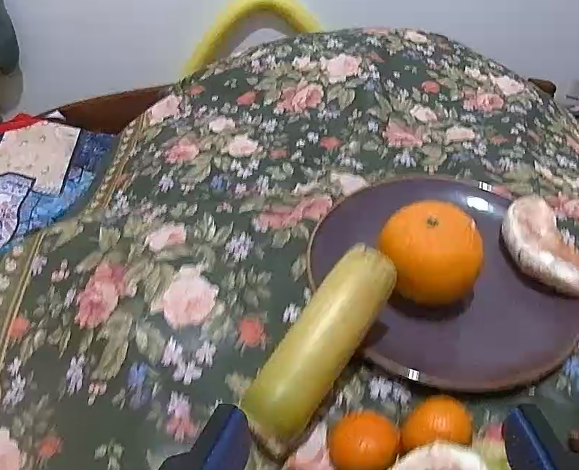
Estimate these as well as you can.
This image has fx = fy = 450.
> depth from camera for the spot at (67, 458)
The camera is 0.202 metres from the spot at (67, 458).
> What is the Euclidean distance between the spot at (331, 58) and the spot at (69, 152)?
About 0.555 metres apart.
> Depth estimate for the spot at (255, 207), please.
Roughly 0.377 metres from the viewpoint.
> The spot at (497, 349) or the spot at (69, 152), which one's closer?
It looks like the spot at (497, 349) is nearer.
